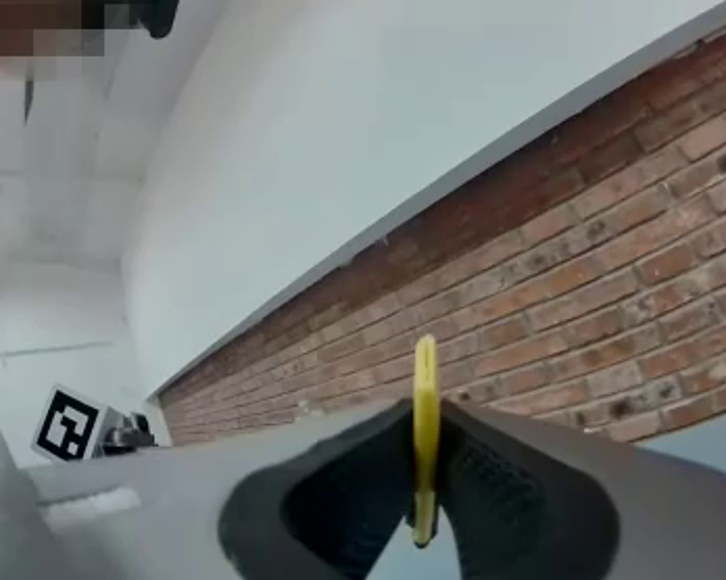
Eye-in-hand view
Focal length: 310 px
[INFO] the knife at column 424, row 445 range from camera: 103 mm
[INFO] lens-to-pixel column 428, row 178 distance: 586 mm
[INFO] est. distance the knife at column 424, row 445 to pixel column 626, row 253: 595 mm
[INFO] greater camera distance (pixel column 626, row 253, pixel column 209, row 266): Pixel column 209, row 266
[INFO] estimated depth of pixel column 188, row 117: 1554 mm
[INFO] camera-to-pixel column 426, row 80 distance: 562 mm
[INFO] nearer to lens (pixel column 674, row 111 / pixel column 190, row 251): Pixel column 674, row 111
